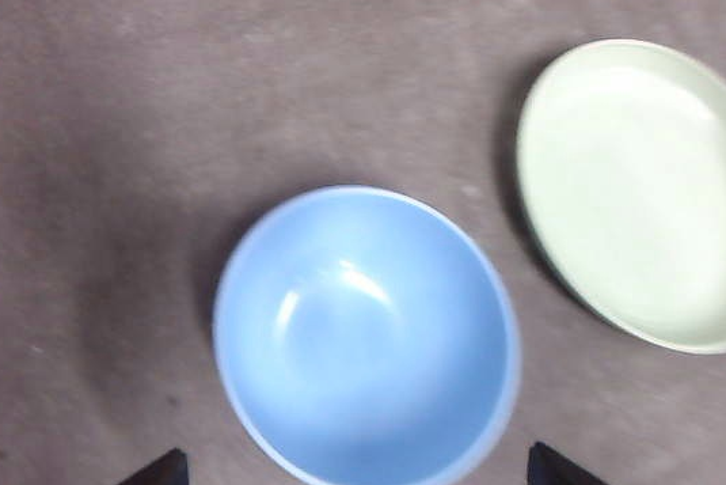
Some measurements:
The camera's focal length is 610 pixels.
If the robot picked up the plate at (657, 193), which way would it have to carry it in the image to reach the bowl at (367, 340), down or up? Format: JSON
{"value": "down"}
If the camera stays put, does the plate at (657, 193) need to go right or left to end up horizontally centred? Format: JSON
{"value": "left"}
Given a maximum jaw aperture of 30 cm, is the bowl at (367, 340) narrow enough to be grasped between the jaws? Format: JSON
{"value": true}
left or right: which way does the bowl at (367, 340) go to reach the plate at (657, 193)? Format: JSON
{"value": "right"}
